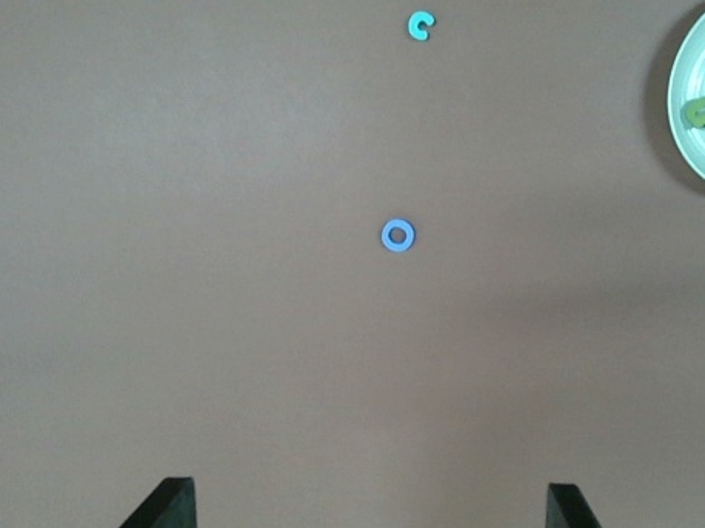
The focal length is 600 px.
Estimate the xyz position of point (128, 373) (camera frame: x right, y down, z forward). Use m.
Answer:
(-0.245, 0.121, 0.676)

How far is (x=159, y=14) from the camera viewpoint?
0.60m

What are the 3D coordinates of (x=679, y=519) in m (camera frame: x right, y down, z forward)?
(0.375, 0.293, 0.637)

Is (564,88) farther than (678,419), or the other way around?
(678,419)

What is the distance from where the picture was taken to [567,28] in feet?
1.83

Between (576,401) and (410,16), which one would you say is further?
(576,401)

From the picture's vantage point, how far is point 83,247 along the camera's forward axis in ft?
2.15

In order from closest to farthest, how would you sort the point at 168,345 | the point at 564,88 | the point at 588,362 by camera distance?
the point at 564,88 < the point at 588,362 < the point at 168,345

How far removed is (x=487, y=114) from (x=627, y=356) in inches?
11.61

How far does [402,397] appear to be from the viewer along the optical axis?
25.45 inches

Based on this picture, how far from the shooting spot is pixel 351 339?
0.64 meters

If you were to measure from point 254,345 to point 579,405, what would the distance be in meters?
0.36

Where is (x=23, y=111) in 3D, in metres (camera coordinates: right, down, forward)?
(-0.327, -0.152, 0.634)

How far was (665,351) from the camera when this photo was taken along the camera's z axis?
604 millimetres

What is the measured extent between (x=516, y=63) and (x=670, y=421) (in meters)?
0.41

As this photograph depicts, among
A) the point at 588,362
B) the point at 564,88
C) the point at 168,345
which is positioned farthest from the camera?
the point at 168,345

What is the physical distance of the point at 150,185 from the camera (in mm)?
634

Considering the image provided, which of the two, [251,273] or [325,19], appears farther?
[251,273]

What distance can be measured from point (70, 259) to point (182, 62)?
9.40 inches

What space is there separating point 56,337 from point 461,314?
0.44 metres

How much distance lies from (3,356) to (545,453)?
0.61 meters

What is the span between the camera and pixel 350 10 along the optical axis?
0.58 m

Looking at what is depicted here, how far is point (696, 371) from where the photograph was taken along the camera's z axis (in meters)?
0.60
